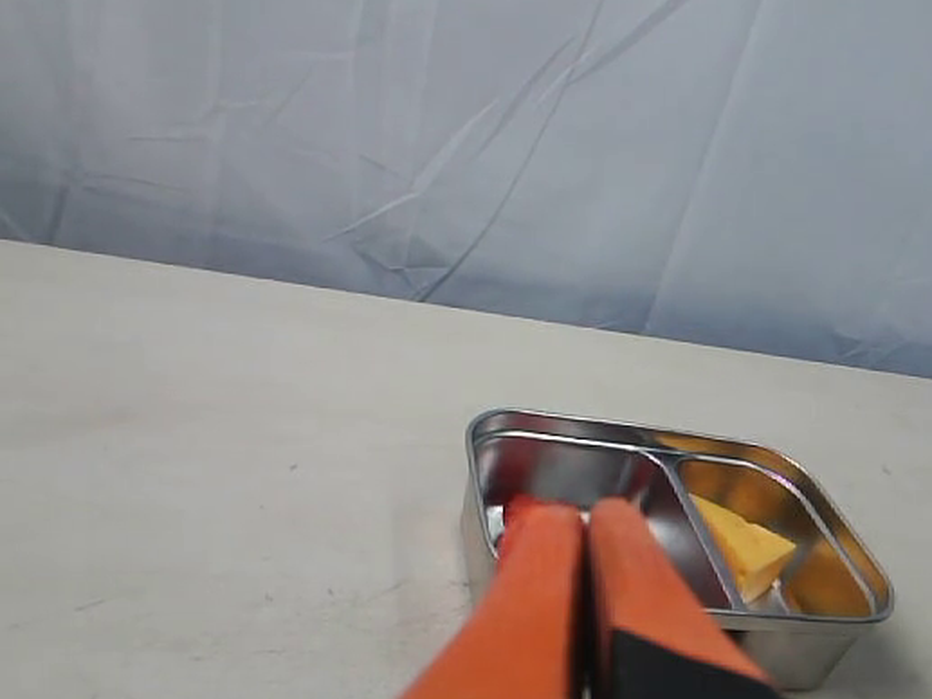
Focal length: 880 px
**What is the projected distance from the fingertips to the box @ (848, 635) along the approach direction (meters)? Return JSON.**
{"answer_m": 0.258}

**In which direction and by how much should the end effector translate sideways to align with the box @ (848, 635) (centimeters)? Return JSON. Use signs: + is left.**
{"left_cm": -13.3}

